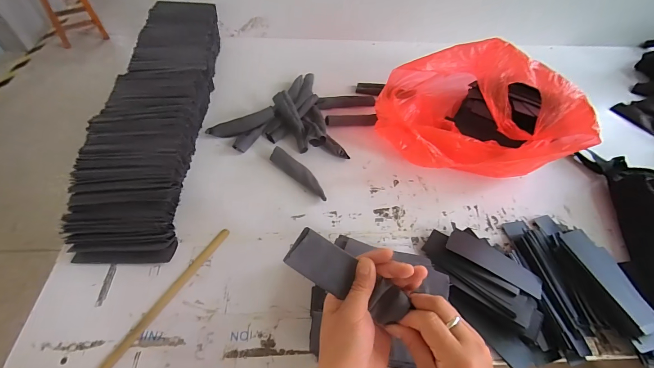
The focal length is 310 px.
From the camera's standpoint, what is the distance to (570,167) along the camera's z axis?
2.202 feet

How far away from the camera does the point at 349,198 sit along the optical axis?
1.951 ft

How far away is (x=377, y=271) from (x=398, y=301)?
3.5cm

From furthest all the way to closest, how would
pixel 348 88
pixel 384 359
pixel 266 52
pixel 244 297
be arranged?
pixel 266 52
pixel 348 88
pixel 244 297
pixel 384 359

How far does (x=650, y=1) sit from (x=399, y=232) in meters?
1.128

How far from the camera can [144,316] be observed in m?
0.448

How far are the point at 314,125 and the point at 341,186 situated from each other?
0.142 m

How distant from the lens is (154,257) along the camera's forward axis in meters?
0.498

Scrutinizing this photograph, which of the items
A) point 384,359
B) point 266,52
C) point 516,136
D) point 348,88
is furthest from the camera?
point 266,52

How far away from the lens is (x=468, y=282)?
492mm

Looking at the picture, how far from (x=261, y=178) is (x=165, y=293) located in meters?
0.248

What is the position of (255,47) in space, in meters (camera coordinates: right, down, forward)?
(-0.210, -0.399, 0.902)

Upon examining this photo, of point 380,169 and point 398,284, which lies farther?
point 380,169

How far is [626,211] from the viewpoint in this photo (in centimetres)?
58.6

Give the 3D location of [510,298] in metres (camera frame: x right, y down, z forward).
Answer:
(0.274, 0.171, 0.461)

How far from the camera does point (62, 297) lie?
454mm

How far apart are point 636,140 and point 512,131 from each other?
0.433 m

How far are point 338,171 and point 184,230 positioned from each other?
0.307m

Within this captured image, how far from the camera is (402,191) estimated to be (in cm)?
61.6

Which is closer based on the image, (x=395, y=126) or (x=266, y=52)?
(x=395, y=126)

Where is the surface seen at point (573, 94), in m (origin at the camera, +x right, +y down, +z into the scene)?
(0.428, -0.156, 0.535)

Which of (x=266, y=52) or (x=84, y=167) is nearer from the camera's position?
(x=84, y=167)

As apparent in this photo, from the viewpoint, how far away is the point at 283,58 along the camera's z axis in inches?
34.44
